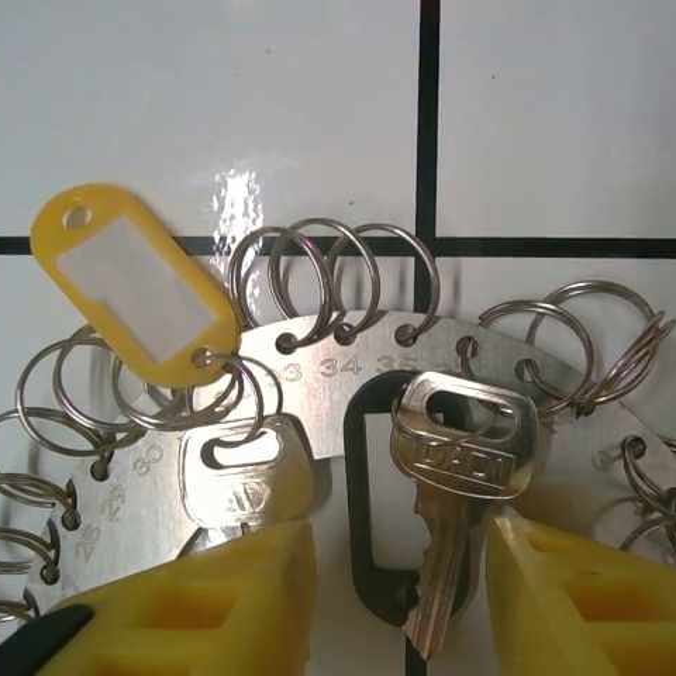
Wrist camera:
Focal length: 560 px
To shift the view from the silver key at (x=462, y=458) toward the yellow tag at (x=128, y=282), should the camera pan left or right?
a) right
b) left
b
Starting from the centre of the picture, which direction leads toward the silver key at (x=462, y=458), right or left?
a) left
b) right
b
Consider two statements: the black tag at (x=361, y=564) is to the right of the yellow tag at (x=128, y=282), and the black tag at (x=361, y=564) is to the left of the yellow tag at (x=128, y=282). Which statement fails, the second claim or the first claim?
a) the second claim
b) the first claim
a
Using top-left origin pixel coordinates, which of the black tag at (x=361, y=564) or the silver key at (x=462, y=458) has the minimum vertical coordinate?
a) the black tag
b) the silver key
b
